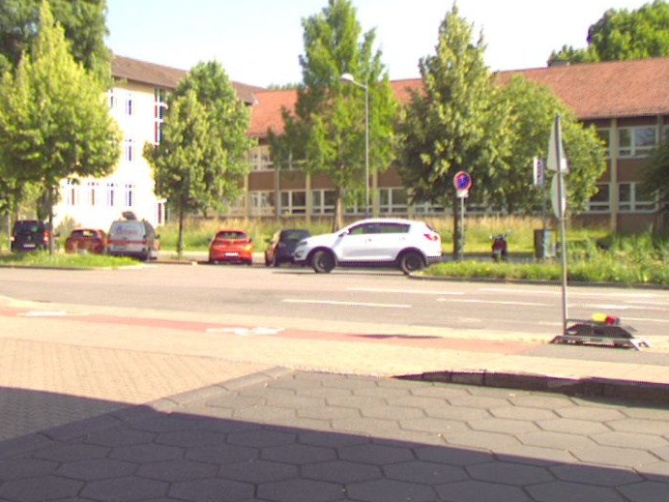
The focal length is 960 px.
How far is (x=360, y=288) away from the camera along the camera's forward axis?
2415 centimetres

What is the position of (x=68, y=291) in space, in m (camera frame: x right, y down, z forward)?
(-6.76, 1.00, 23.80)

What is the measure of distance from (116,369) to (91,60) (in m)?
53.8

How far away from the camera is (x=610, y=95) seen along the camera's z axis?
7244 centimetres

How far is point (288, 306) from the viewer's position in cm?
1999

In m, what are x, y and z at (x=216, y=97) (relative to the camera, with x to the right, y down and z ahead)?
(-8.18, -10.20, 65.27)

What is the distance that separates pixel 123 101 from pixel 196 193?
38440 millimetres

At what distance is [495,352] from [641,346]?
86.6 inches

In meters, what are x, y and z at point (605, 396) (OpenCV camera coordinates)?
(2.17, 1.15, 8.30)

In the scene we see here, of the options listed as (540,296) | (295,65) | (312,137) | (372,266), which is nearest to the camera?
(540,296)

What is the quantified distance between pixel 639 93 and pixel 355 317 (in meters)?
58.5

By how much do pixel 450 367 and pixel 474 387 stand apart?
4.45 feet

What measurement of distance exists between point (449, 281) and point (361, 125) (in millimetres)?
28917

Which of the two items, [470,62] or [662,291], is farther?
[470,62]

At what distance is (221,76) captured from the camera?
65282mm

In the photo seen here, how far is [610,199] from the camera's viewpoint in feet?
221

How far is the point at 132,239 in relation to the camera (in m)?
39.7

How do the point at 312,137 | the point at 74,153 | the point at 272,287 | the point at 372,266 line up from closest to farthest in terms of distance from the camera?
the point at 272,287 → the point at 372,266 → the point at 74,153 → the point at 312,137

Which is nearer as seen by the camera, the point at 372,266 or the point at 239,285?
the point at 239,285

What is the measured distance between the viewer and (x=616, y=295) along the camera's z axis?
73.1 ft

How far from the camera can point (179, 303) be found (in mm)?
20763

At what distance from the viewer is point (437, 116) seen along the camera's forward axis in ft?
107

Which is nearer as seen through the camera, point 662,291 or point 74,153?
point 662,291
